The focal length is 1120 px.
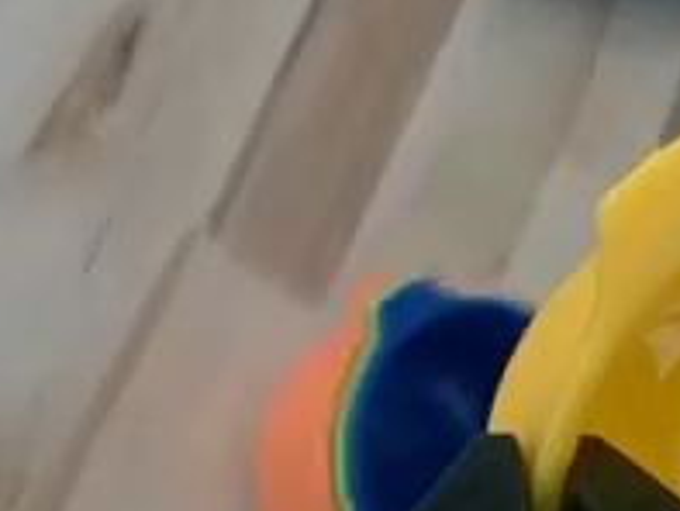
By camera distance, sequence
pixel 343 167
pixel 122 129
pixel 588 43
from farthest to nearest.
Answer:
pixel 588 43 > pixel 343 167 > pixel 122 129

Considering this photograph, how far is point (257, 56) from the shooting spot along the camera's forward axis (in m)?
0.323

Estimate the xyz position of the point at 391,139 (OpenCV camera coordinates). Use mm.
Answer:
(16, -34, 338)

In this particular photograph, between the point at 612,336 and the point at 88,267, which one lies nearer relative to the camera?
the point at 612,336

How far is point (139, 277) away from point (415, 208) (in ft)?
0.289

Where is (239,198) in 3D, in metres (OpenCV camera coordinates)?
(-0.026, -0.015, 0.311)

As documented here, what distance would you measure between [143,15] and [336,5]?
61 millimetres

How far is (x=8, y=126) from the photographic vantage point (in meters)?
0.286

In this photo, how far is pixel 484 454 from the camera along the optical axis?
9.9 centimetres

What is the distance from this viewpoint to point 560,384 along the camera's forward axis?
100mm

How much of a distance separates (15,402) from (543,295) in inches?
6.47

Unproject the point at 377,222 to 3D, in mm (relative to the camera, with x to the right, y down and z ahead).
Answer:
(12, -9, 330)

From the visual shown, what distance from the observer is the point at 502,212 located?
13.86 inches

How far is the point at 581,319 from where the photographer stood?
0.337 ft

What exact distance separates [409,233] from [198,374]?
0.079 metres

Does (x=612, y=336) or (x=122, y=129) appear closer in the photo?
(x=612, y=336)

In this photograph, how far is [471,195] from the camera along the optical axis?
0.348 meters

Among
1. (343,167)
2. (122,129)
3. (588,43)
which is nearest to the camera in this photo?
(122,129)

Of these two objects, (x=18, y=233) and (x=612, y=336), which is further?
(x=18, y=233)

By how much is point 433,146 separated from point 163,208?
0.295ft

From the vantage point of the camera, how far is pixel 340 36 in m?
0.337

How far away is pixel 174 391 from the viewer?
11.41 inches

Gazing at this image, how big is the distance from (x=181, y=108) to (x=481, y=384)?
0.117 metres
